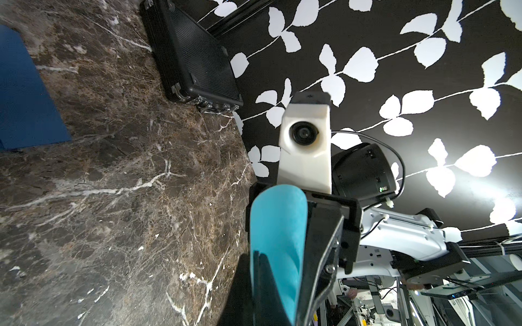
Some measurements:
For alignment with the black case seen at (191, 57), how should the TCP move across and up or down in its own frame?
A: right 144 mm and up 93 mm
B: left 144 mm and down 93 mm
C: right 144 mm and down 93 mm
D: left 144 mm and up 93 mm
D
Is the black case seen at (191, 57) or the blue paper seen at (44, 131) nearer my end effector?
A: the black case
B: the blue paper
B
